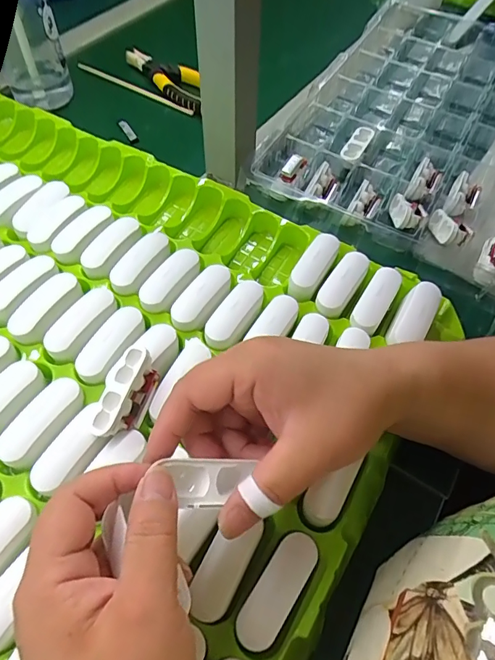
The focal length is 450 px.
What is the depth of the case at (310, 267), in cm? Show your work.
Edge pixels: (332, 235), (292, 297)
True span ≈ 6.6 cm
Apparent span = √((332 − 292)² + (297 − 235)²) = 74 px
Distance from the camera = focal length × true span ÷ apparent span = 450 × 6.6 ÷ 74 = 40.1 cm
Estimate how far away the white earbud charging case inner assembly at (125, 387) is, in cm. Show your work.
Edge pixels: (145, 348), (107, 438)
True span ≈ 6.6 cm
Apparent span = √((145 − 107)² + (438 − 348)²) = 98 px
Distance from the camera = focal length × true span ÷ apparent span = 450 × 6.6 ÷ 98 = 30.3 cm
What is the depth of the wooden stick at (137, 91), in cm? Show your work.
Edge pixels: (77, 65), (194, 114)
True span ≈ 16.7 cm
Apparent span = √((194 − 77)² + (114 − 65)²) = 127 px
Distance from the camera = focal length × true span ÷ apparent span = 450 × 16.7 ÷ 127 = 59.2 cm
